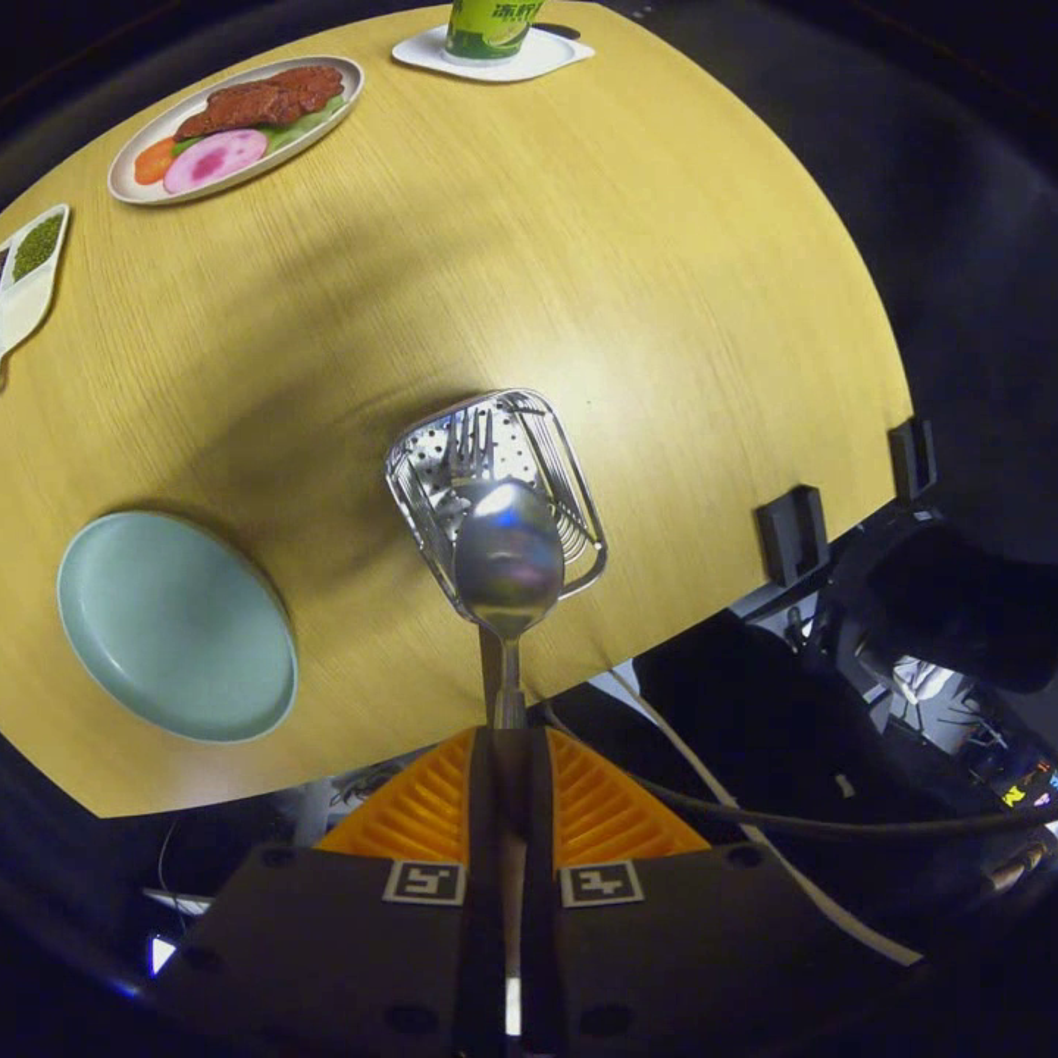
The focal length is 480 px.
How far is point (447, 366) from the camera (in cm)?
26.6
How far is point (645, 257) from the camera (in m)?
0.260
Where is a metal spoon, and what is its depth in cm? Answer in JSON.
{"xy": [506, 563], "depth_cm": 15.2}
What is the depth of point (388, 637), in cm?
32.2
